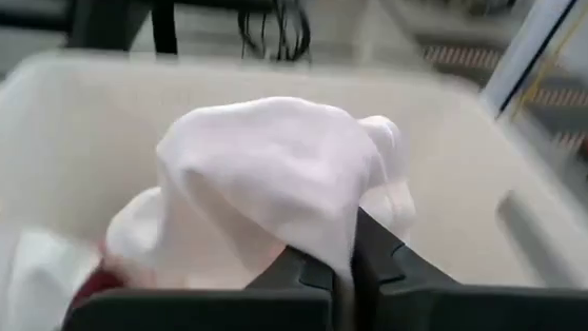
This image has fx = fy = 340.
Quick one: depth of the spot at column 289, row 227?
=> 3.3 in
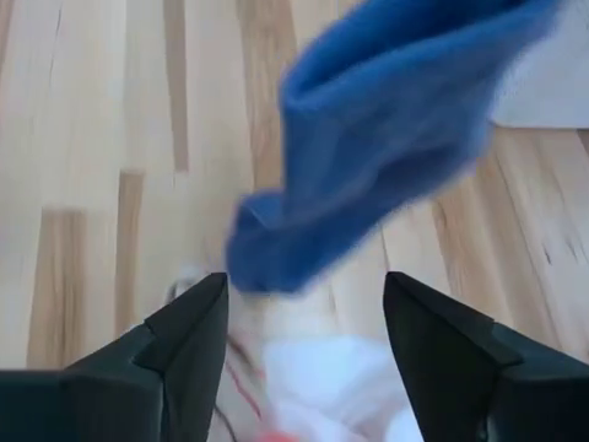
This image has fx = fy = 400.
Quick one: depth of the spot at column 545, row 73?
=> 11.8 in
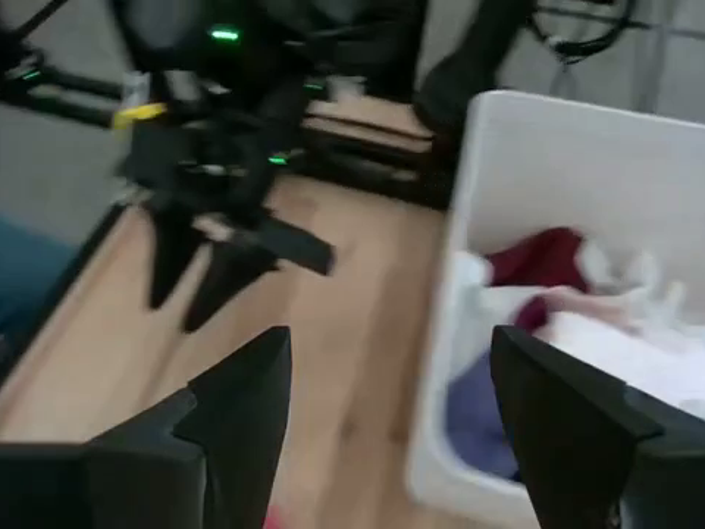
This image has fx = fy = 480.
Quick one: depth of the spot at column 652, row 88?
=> 76.9 in
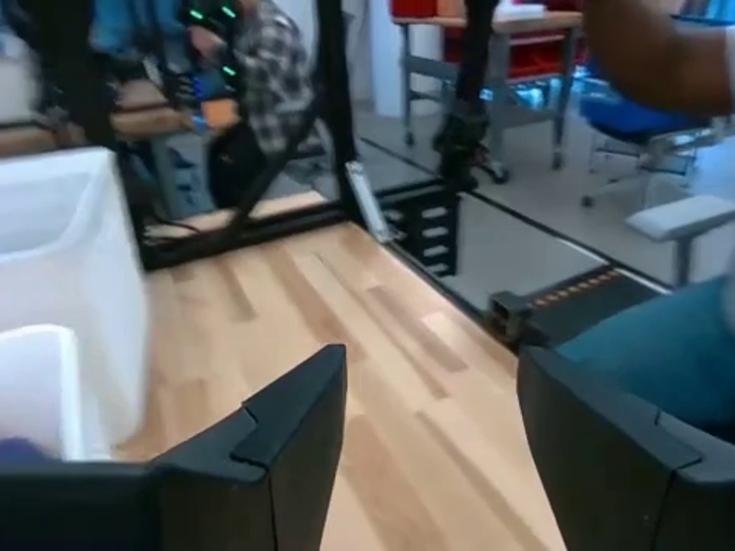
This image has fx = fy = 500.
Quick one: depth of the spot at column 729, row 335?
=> 29.9 in
